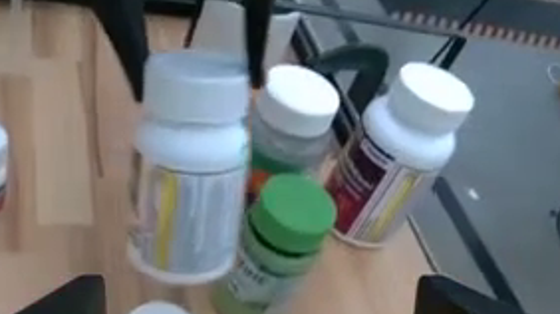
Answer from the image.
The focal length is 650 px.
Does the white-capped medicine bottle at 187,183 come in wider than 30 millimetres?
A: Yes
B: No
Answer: A
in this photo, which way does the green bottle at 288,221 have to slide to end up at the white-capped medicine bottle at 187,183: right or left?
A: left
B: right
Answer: A
